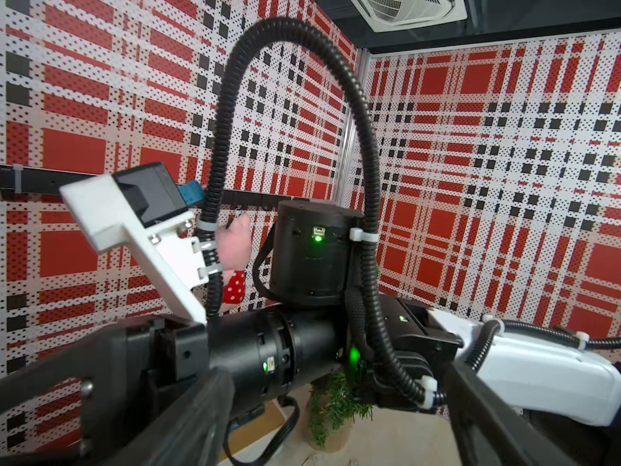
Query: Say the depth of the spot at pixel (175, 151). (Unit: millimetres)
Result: Roughly 527 millimetres from the viewpoint.
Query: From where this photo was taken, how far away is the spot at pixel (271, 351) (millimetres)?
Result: 163 millimetres, roughly.
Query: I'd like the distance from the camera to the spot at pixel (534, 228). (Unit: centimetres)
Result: 58.7 centimetres, roughly.
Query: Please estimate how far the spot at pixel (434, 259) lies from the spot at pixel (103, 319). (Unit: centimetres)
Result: About 78.4 centimetres, straight-line.
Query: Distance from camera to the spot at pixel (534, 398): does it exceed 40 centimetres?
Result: no
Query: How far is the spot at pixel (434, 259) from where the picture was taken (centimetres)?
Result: 74.2 centimetres, roughly.
